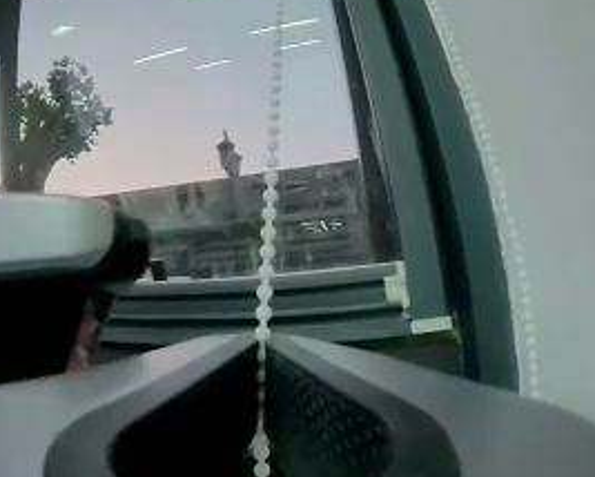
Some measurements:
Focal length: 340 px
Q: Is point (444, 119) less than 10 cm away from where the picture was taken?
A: Nope
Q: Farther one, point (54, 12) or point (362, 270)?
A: Point (54, 12), I'd say.
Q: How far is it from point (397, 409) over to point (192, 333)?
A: They're about 26.5 cm apart.
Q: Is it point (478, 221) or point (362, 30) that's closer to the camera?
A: I'd say point (478, 221).
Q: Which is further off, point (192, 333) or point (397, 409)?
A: Farther: point (192, 333)
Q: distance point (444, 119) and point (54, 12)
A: My estimate is 71.7 cm.
